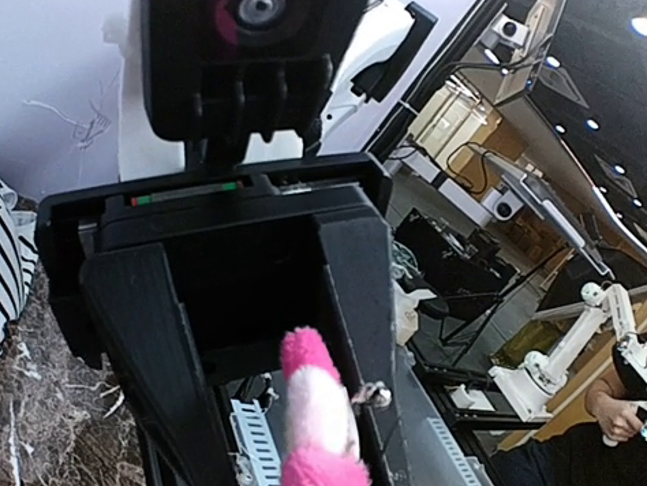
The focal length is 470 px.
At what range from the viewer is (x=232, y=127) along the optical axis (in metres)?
0.090

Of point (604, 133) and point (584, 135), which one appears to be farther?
point (584, 135)

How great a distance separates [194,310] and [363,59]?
0.297 metres

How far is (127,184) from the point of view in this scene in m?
0.116

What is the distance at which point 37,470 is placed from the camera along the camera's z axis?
0.930 feet

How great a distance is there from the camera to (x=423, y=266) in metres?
3.929

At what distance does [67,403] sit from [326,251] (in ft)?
1.183

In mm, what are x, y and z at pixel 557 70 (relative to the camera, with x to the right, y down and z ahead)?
(2699, -2007, 4711)

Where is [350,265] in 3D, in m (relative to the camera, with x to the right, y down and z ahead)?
(0.006, 0.005, 0.109)

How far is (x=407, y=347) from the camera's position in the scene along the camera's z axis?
2.956 feet

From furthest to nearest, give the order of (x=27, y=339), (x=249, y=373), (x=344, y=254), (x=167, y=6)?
(x=27, y=339), (x=249, y=373), (x=344, y=254), (x=167, y=6)

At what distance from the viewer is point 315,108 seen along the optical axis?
0.093 m

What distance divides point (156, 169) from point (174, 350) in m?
0.058

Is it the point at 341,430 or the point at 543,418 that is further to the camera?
the point at 543,418

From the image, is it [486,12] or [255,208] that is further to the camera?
[486,12]

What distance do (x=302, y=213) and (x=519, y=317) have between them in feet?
14.218

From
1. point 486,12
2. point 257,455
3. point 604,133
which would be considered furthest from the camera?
point 604,133

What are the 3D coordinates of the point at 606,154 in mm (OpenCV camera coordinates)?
(3404, -1084, 4876)

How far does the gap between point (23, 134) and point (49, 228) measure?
1.851 ft

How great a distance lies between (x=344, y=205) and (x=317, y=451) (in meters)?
0.066

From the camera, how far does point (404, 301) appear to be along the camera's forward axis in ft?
2.792

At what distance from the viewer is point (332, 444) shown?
68 millimetres

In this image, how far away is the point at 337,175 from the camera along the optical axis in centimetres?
13.9
